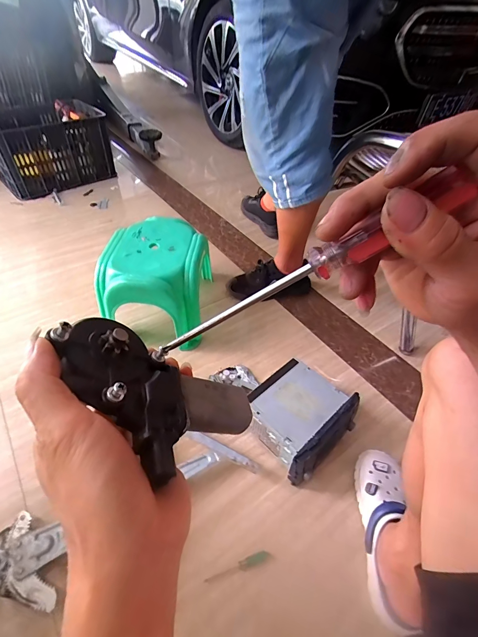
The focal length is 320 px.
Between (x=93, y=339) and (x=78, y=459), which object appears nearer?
(x=78, y=459)

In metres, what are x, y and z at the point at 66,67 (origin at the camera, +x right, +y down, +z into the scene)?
(-0.866, -1.256, 1.616)

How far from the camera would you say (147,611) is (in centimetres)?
15.4

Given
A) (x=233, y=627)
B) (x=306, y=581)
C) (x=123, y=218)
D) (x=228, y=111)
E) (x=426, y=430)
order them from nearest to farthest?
1. (x=426, y=430)
2. (x=233, y=627)
3. (x=306, y=581)
4. (x=123, y=218)
5. (x=228, y=111)

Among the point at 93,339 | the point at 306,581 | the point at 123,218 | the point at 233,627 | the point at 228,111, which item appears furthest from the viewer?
the point at 228,111

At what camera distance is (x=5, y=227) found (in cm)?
126.2

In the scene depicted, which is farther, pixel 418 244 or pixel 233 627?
pixel 233 627

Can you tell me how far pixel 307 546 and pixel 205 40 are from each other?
1.89m

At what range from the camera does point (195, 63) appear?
5.220 feet

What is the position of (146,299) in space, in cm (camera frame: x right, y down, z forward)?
(-22.7, -4.5, 78.8)

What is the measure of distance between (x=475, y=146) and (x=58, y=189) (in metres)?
1.66

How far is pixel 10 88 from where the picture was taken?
1.46 meters

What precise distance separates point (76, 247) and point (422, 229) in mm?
1283

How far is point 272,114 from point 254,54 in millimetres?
107

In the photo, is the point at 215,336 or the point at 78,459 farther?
the point at 215,336

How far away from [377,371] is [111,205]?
1.26 m

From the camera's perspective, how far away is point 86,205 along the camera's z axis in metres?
1.39

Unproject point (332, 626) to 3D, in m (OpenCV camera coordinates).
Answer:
(0.160, 0.527, 0.552)

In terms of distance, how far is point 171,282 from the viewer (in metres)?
0.79

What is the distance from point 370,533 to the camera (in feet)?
1.89

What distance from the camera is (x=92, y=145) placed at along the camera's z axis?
1.41 metres

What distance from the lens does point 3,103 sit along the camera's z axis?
147.1cm

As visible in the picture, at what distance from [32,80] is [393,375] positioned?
1919mm
